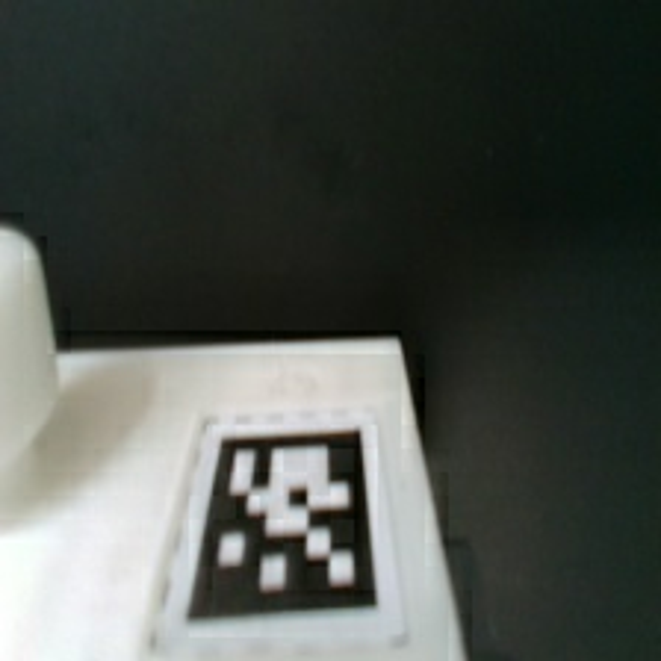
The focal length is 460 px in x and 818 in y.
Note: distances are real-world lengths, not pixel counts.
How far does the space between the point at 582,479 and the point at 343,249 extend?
0.192 ft

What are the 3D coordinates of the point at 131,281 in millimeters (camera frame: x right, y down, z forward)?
(-40, -5, 92)

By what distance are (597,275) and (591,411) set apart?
0.054ft

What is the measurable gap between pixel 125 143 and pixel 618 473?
0.349 feet

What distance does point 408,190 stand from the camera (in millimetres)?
88

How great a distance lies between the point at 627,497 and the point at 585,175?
0.138 ft

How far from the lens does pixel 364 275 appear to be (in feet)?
0.300

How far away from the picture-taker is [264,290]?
3.62 inches

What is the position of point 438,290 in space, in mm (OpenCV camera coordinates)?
(20, -4, 92)

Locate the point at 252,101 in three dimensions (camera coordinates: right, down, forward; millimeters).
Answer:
(-15, -23, 85)

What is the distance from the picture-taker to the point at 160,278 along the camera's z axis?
9.2 centimetres

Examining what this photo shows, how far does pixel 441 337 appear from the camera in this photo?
9.4 centimetres

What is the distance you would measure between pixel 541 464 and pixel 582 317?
0.064ft

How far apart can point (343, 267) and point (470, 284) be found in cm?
2.5

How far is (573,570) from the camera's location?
10.4 centimetres

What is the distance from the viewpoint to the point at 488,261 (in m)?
0.091

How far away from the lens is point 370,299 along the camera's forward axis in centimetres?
9.2

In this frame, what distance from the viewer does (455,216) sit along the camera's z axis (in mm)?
89
